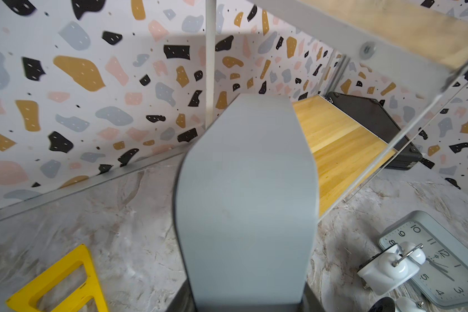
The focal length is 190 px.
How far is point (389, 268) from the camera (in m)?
0.286
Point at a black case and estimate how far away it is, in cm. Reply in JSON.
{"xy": [363, 108], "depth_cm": 64.7}
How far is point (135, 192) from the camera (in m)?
0.383
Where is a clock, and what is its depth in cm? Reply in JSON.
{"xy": [456, 281], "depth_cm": 32.0}
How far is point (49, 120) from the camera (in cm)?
29.5
